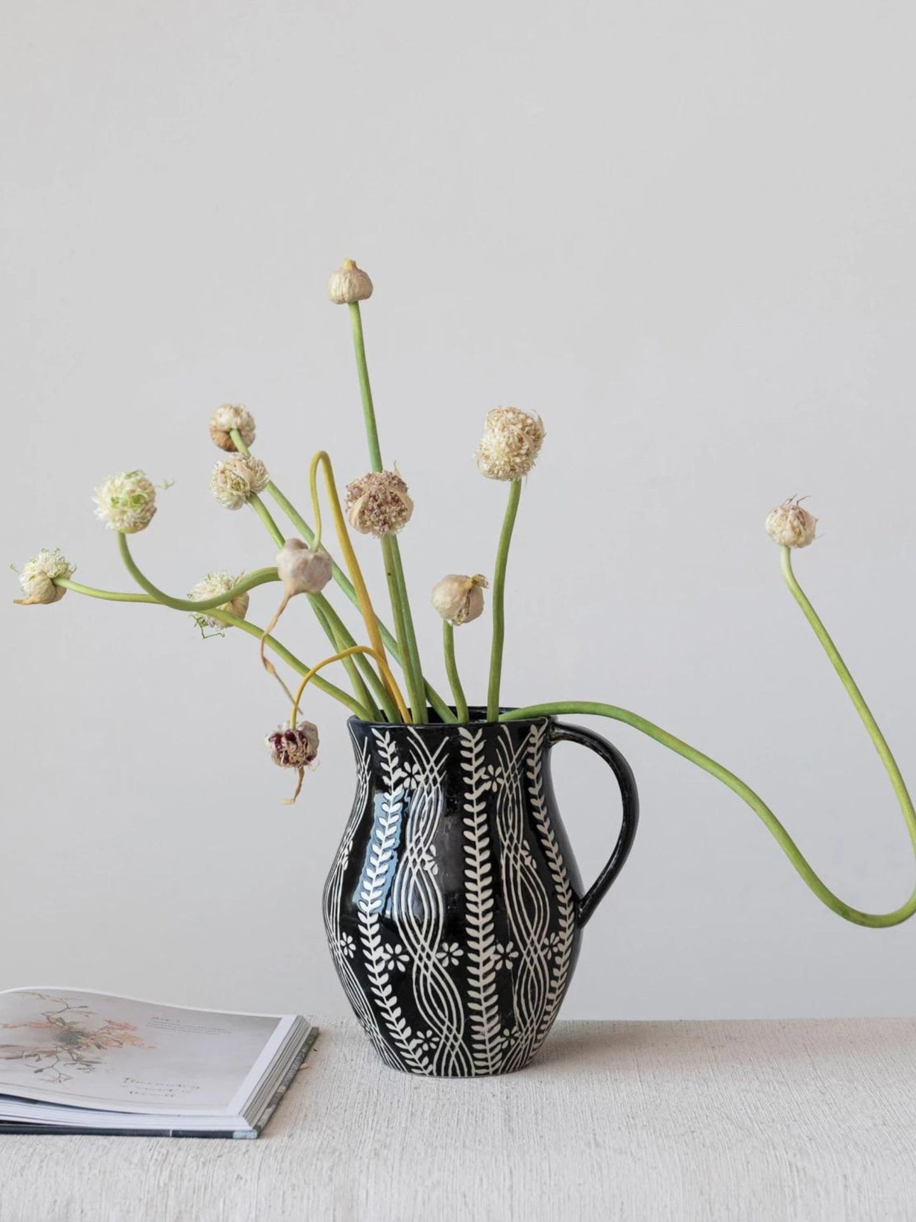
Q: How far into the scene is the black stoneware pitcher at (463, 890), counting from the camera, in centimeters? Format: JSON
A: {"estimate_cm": 114.9}
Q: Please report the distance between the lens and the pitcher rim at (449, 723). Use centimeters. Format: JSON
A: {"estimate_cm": 116.4}
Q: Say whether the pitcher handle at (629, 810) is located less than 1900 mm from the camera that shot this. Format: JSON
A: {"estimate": true}
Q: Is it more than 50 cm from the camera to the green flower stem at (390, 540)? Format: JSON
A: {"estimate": true}
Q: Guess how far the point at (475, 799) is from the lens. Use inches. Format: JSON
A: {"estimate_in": 45.9}
